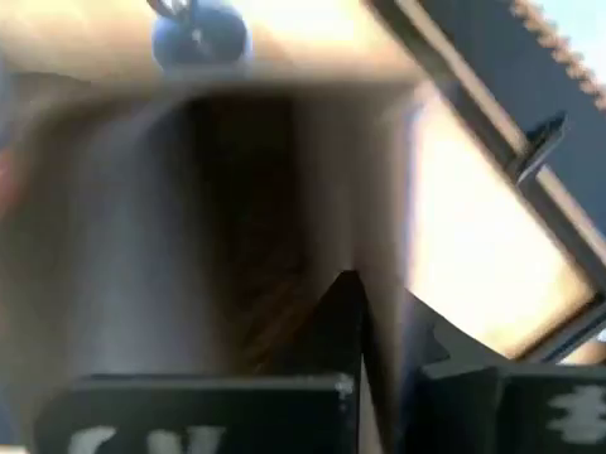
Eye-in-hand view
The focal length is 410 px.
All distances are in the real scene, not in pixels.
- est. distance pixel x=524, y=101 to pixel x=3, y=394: 61 cm
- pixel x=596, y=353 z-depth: 39 cm
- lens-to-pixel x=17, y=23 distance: 44 cm
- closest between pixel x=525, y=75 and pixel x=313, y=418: pixel x=313, y=418
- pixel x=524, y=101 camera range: 41 cm
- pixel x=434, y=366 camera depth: 6 cm
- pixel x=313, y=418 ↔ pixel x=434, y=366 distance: 3 cm
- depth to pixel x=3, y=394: 42 cm
